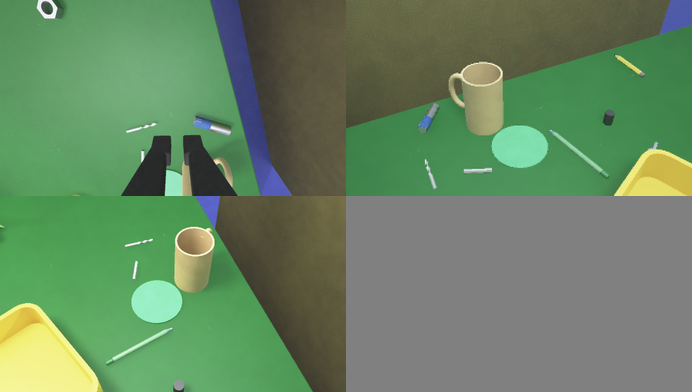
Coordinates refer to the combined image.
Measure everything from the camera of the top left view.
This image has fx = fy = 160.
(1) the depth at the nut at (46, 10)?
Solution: about 23.0 cm
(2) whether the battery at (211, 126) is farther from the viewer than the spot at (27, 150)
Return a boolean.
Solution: false
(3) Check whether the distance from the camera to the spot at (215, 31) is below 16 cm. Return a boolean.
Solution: false
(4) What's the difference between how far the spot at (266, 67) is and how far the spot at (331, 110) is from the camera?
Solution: about 36.6 cm
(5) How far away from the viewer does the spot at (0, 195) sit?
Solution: about 39.8 cm
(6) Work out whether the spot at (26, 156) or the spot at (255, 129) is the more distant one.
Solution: the spot at (255, 129)
